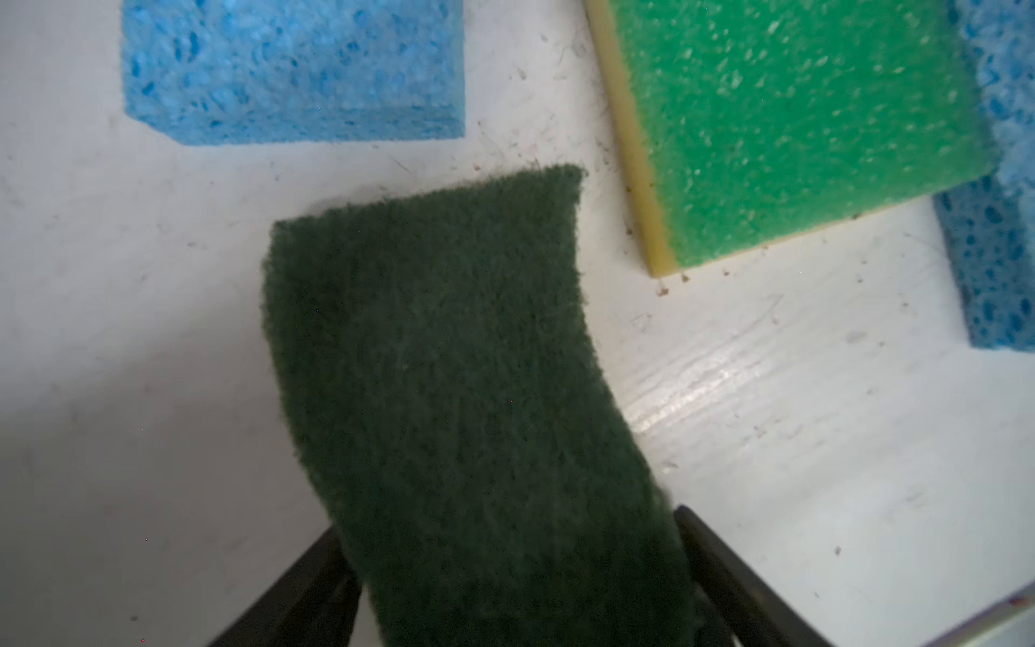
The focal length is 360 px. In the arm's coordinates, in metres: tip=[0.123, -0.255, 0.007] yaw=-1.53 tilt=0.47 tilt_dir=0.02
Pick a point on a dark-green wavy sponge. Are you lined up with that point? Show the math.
Dark-green wavy sponge: at (476, 466)
Where the gripper would land: (512, 526)
Error right in the image ≈ -0.007 m
Error up in the image ≈ 0.021 m
Image right, in the arm's axes = (cos(yaw), sin(yaw)) = (cos(-1.53), sin(-1.53)) = (0.041, -0.999)
Image up, in the arm's axes = (-sin(yaw), cos(yaw)) = (0.999, 0.041)
Move = error right · image right + error up · image up = -0.007 · (0.041, -0.999) + 0.021 · (0.999, 0.041) = (0.021, 0.008) m
Goal = tip + move = (0.123, -0.255) + (0.021, 0.008) = (0.144, -0.247) m
Length of the move = √(0.021² + 0.008²) = 0.022 m
Lined up (within 0.02 m)? 0.022 ≥ 0.02, so no
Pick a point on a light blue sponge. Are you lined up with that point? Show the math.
Light blue sponge: at (235, 70)
Where the gripper would land: (512, 526)
Error right in the image ≈ -0.062 m
Error up in the image ≈ 0.102 m
Image right, in the arm's axes = (cos(yaw), sin(yaw)) = (cos(-1.53), sin(-1.53)) = (0.041, -0.999)
Image up, in the arm's axes = (-sin(yaw), cos(yaw)) = (0.999, 0.041)
Move = error right · image right + error up · image up = -0.062 · (0.041, -0.999) + 0.102 · (0.999, 0.041) = (0.099, 0.066) m
Goal = tip + move = (0.123, -0.255) + (0.099, 0.066) = (0.222, -0.189) m
Length of the move = √(0.099² + 0.066²) = 0.119 m
Lined up (within 0.02 m)? 0.119 ≥ 0.02, so no
